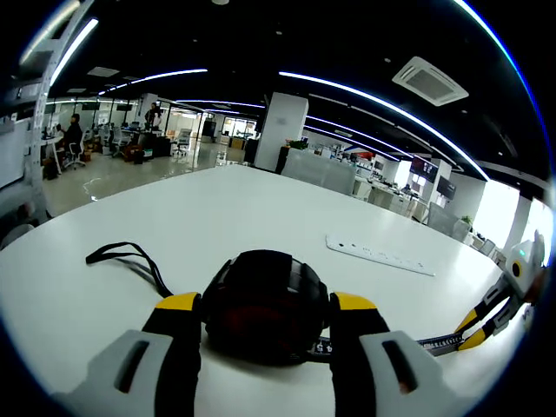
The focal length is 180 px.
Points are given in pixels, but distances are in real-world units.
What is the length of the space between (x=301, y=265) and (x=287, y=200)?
426 mm

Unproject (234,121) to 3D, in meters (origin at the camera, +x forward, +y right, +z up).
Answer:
(4.997, -1.158, 2.715)

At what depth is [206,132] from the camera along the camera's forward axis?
490.1 centimetres

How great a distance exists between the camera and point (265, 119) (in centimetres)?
493.4

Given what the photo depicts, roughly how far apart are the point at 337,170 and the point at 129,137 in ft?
16.705

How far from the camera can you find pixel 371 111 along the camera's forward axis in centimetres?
417.9

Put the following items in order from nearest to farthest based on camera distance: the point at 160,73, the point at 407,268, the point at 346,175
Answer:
the point at 407,268 < the point at 346,175 < the point at 160,73

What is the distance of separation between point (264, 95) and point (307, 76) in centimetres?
202.0

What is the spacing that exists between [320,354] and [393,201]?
3.362m

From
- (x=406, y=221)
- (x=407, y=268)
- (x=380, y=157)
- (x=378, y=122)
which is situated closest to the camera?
(x=407, y=268)

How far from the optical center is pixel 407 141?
15.836 ft

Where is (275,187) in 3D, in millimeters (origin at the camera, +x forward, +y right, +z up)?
(644, 12, 83)

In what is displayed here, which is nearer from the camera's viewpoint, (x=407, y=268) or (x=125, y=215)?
(x=125, y=215)

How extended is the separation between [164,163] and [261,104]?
325.5 centimetres

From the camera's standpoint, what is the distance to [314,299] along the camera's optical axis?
0.295ft

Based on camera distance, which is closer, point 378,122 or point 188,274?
point 188,274

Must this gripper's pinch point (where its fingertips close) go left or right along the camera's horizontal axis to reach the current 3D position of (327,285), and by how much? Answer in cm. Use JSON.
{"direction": "right", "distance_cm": 6.9}

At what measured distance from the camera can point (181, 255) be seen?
205 mm

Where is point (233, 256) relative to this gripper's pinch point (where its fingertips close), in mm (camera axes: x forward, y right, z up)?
(118, -55, -2)

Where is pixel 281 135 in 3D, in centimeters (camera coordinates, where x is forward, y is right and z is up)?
(501.7, 25.3, 217.8)

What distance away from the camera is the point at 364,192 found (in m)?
3.344

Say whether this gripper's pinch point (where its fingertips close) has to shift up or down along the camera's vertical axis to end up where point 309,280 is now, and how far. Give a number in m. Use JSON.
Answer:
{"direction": "up", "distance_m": 0.019}

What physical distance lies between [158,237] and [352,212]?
1.856 feet

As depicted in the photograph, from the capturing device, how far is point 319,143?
5.397m

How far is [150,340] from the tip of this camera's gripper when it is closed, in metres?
0.086

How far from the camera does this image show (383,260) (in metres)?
0.309

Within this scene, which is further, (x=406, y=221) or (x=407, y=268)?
(x=406, y=221)
